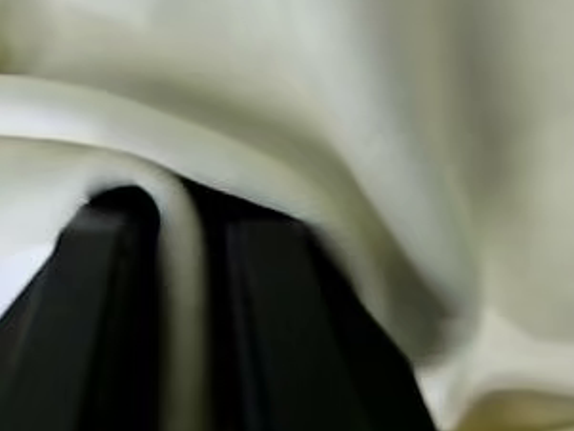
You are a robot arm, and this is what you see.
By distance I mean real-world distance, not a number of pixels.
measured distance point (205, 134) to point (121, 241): 21mm
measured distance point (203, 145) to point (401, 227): 30mm
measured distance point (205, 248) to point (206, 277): 4mm
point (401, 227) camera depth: 83mm
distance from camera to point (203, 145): 79mm
